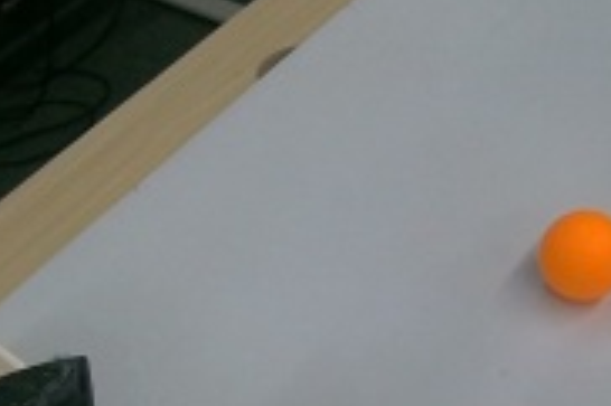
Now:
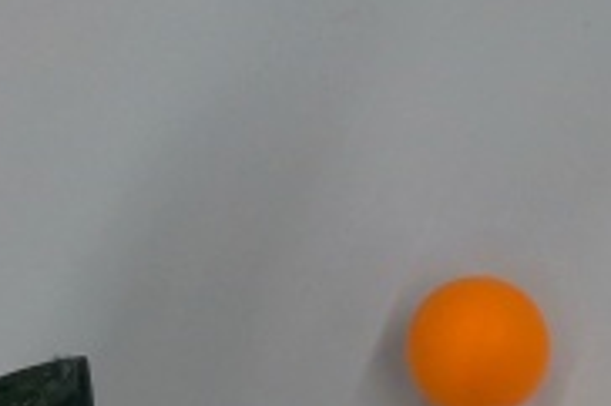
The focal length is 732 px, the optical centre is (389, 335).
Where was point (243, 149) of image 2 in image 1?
[448, 165]
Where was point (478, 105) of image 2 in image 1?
[605, 162]
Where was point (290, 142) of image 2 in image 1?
[479, 165]
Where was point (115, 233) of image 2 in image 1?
[356, 196]
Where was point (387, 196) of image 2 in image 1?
[536, 200]
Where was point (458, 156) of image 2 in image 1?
[587, 186]
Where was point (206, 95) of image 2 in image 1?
[430, 135]
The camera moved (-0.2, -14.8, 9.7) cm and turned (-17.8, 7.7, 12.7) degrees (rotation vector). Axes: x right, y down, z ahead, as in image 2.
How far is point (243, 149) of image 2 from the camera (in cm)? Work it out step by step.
Same point in image 1: (448, 165)
Lens distortion: small
With the camera's turn undone = (448, 165) rotated by (17.8, -7.7, -12.7) degrees = (279, -100)
Disparity in y = -100 - 149 = -249 px
Pixels from centre = -100 - 335 = -435 px
Depth = (focal length × move down - pixels from centre × move ahead) / disparity = (732 × (-14.8) - (-435) × 9.7) / (-249) = (-10833.6 - (-4219.5)) / (-249) = -6614.1 / (-249) = 26.6 cm
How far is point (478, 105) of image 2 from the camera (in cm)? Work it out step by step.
Same point in image 1: (605, 162)
Lens distortion: small
With the camera's turn undone = (605, 162) rotated by (17.8, -7.7, -12.7) degrees = (450, -135)
Disparity in y = -135 - 105 = -240 px
Pixels from centre = -135 - 335 = -470 px
Depth = (focal length × move down - pixels from centre × move ahead) / disparity = (732 × (-14.8) - (-470) × 9.7) / (-240) = (-10833.6 - (-4559)) / (-240) = -6274.6 / (-240) = 26.1 cm
